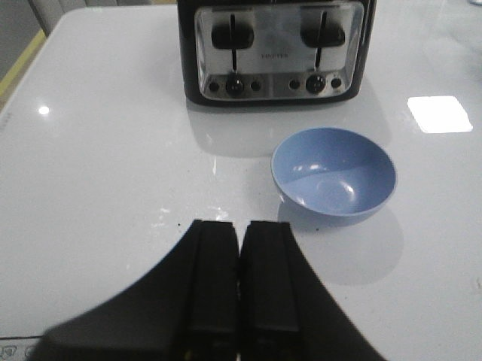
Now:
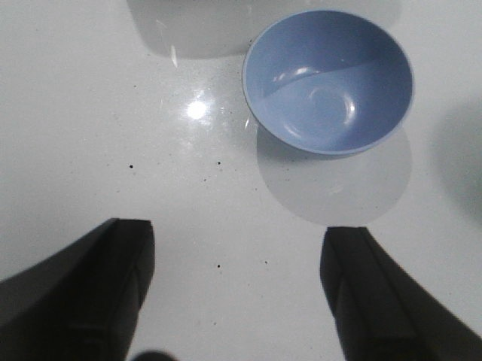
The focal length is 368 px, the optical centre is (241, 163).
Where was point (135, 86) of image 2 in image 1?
[189, 171]
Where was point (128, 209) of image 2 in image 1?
hidden
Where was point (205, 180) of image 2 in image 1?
hidden
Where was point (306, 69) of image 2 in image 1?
[317, 166]
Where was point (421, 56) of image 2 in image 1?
[405, 167]
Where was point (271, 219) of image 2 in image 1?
hidden
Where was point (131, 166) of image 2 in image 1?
[179, 224]
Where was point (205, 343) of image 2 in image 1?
out of view
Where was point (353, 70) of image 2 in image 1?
[353, 169]
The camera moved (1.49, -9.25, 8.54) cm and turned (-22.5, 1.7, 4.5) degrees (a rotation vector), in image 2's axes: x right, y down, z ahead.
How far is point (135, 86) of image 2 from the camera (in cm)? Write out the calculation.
Match in image 1: (189, 171)
Lens distortion: small
With the camera's turn undone = (189, 171) rotated by (22.5, -1.7, -4.5) degrees = (168, 25)
Shift in y = 25 − 86 = -61 px
Pixels from centre = 25 − 163 = -138 px
Depth = (focal length × move down − pixels from centre × move ahead) / shift = (368 × (-9.25) − (-138) × 8.54) / (-61) = (-3404 − (-1178.52)) / (-61) = -2225.48 / (-61) = 36.5 cm
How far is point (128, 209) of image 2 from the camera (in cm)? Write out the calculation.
Match in image 1: hidden, so can't triangulate
Estimated depth ≈ 31.5 cm
